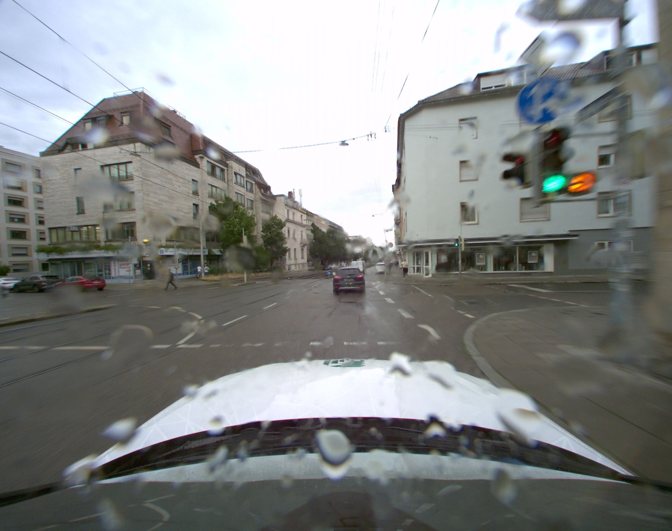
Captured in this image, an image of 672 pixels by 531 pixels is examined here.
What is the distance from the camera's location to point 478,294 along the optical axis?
1200 cm

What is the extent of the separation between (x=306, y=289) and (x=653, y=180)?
15088mm

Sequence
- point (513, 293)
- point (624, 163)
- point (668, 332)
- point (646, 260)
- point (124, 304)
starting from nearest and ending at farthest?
point (668, 332) < point (646, 260) < point (624, 163) < point (124, 304) < point (513, 293)

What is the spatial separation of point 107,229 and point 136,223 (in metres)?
4.56

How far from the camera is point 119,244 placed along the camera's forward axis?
26524 mm

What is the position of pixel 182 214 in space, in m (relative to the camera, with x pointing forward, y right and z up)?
(31.25, -19.61, 6.09)

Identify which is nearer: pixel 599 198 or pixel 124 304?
pixel 599 198

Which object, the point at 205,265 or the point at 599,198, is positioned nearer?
the point at 599,198

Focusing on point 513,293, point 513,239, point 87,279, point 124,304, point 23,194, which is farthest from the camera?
point 23,194

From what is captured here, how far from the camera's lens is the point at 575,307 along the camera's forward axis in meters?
7.72

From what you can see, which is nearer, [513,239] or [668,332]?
[668,332]

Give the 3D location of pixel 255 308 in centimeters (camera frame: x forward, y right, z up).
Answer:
(972, -329, -170)

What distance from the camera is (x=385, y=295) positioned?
12.4 metres

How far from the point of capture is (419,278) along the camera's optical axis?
66.2 ft

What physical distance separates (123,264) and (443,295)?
32382 millimetres

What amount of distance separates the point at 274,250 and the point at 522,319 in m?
40.9

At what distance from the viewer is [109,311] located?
29.9 ft

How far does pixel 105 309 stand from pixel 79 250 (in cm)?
2687

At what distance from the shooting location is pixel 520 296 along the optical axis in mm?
10688

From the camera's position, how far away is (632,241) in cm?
330

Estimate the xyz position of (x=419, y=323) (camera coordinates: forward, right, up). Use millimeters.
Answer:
(6446, 2020, -1507)

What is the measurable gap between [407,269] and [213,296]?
14.1 m

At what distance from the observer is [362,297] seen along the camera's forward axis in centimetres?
1236
